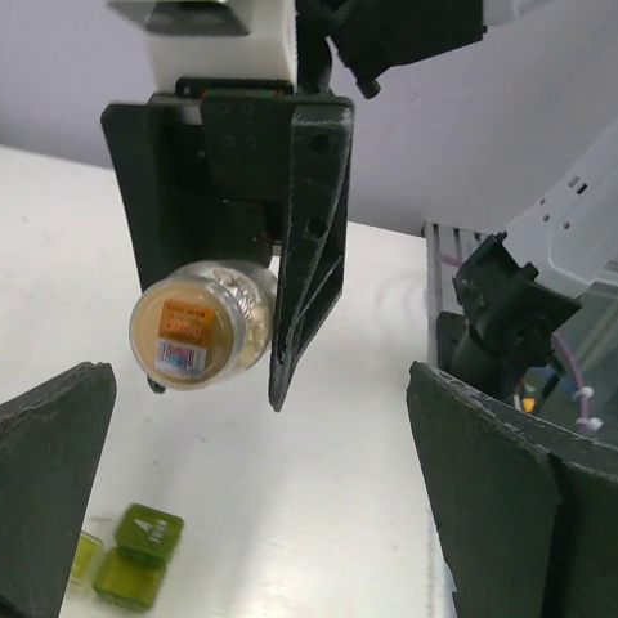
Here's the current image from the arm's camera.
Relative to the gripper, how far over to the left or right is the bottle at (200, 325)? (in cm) Measured left/right from the fingertips, the bottle at (200, 325) sits 1.9 cm to the left.
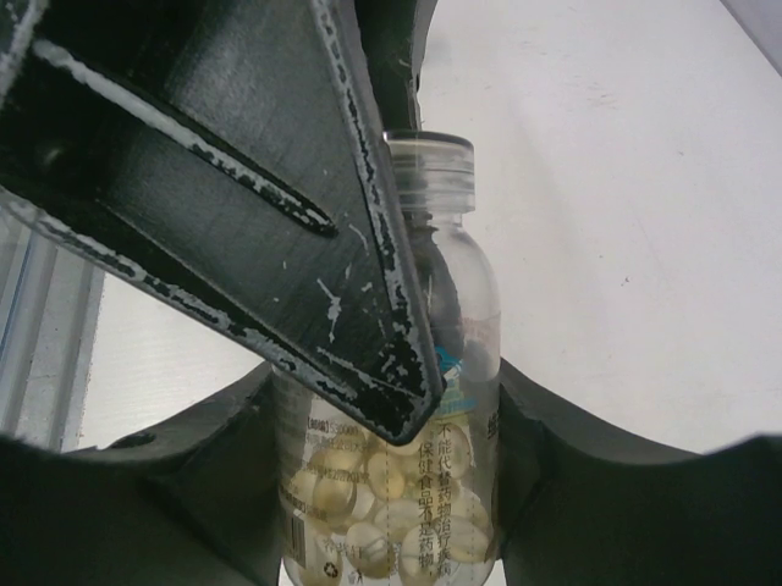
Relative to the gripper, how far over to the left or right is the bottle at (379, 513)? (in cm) Measured left/right from the fingertips, the bottle at (379, 513) sits 0.1 cm to the left.
